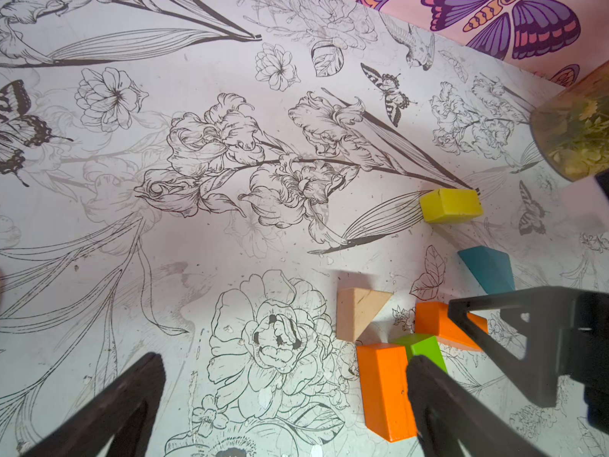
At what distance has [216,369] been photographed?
191 millimetres

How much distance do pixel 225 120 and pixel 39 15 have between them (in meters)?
0.181

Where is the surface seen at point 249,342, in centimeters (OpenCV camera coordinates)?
(-4.5, 8.6, 20.5)

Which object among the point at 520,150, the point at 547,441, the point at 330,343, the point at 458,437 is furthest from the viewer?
the point at 520,150

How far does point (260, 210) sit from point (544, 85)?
2.155 ft

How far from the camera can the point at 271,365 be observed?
20.7cm

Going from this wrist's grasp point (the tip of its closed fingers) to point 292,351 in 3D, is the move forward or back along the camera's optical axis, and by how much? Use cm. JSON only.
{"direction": "forward", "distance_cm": 12.0}

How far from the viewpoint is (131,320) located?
0.178m

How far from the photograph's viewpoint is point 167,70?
0.804ft

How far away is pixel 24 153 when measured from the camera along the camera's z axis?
0.180m

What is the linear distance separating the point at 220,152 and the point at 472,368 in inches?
12.97

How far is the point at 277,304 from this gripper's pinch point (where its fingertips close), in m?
0.127

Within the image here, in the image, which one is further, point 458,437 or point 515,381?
point 515,381

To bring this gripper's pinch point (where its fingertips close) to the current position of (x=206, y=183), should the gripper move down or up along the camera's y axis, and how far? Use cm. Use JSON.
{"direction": "up", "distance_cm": 8.7}

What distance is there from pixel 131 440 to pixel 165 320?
0.399 feet

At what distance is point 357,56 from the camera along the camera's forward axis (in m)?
0.360

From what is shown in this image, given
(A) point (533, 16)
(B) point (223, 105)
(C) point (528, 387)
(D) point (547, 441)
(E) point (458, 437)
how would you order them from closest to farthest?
1. (E) point (458, 437)
2. (C) point (528, 387)
3. (B) point (223, 105)
4. (D) point (547, 441)
5. (A) point (533, 16)

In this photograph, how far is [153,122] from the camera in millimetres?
225

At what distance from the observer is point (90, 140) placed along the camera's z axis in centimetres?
20.0

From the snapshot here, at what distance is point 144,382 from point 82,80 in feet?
0.847

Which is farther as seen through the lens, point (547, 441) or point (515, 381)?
point (547, 441)

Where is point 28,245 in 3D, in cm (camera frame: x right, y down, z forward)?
(-19.4, 1.1, 16.7)

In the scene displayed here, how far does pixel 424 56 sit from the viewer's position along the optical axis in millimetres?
422

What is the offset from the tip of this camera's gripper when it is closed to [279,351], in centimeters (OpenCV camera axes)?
(-1.5, 4.6, 11.6)

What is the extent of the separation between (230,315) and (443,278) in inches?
9.37

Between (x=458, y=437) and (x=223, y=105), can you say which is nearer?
(x=458, y=437)

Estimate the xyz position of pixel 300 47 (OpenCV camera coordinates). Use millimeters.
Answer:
(-6, -215, 323)
